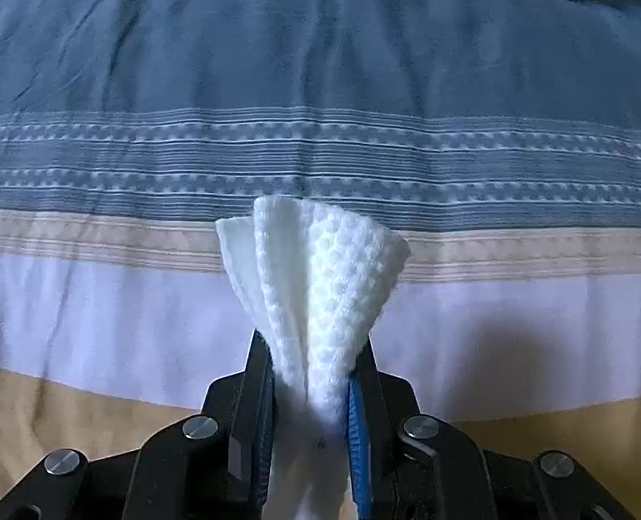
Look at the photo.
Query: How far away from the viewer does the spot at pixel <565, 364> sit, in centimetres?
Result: 19 centimetres.
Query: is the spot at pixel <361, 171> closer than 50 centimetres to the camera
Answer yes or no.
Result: Yes.
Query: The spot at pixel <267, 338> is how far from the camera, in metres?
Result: 0.11 metres.
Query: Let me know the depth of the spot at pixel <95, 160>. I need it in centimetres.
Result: 22 centimetres.
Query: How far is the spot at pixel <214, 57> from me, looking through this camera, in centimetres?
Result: 24 centimetres.
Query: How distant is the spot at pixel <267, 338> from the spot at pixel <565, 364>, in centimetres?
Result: 16 centimetres.
